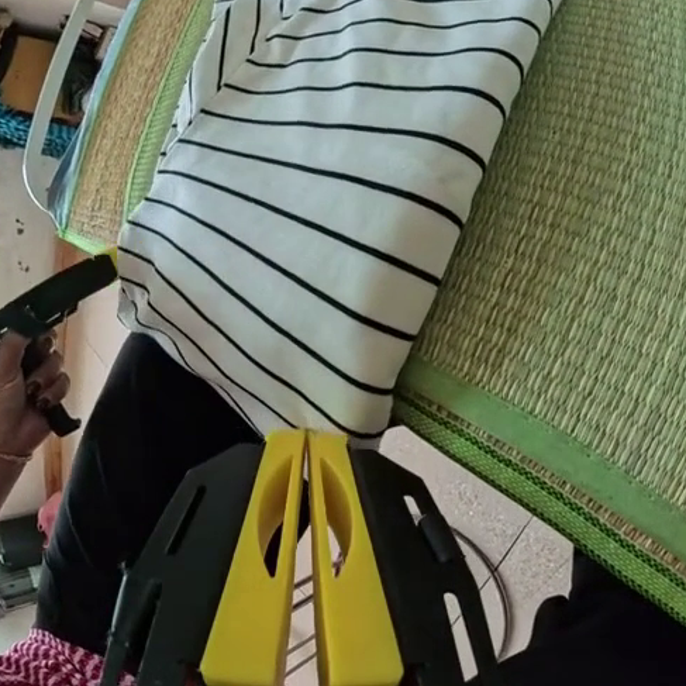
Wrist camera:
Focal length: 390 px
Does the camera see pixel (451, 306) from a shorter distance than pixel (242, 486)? no
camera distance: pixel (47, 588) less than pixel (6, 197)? yes
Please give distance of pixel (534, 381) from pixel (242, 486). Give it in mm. That's roughly 99mm.
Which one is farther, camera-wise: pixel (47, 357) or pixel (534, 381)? It's pixel (47, 357).
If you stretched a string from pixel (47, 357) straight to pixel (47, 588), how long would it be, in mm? It's about 198mm.
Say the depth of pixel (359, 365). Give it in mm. Approximately 138mm.
